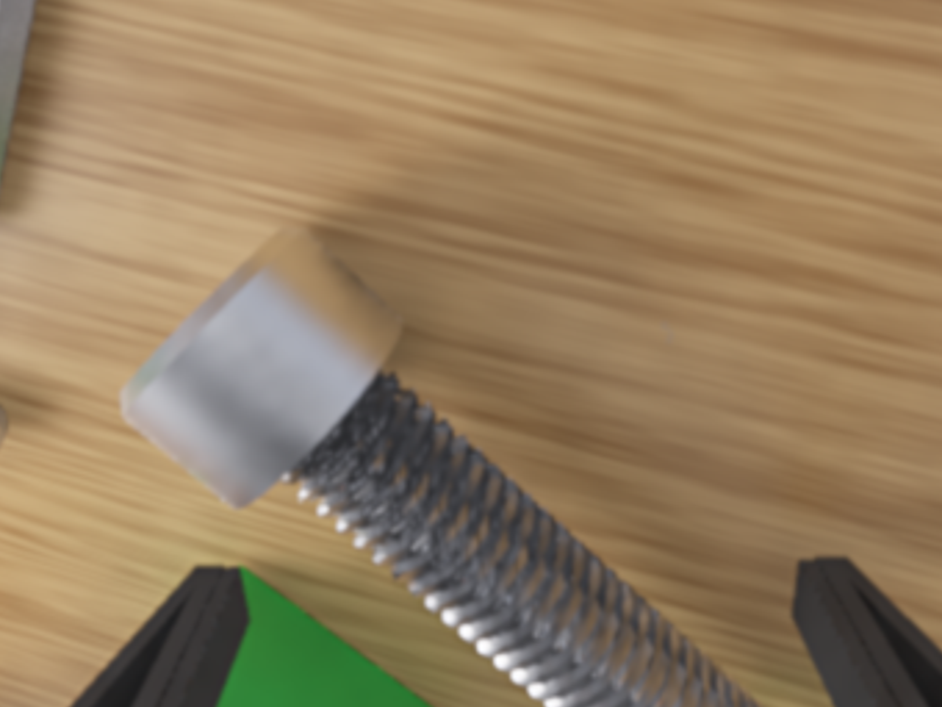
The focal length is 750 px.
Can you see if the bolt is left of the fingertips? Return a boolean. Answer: true
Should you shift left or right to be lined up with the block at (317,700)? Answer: left
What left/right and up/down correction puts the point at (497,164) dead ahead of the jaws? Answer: left 0.3 cm, up 5.7 cm
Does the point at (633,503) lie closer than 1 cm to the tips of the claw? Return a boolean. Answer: false
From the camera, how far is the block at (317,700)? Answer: around 13.1 cm
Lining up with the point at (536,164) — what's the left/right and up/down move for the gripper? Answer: right 0.2 cm, up 5.7 cm
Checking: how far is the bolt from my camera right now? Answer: around 9.1 cm
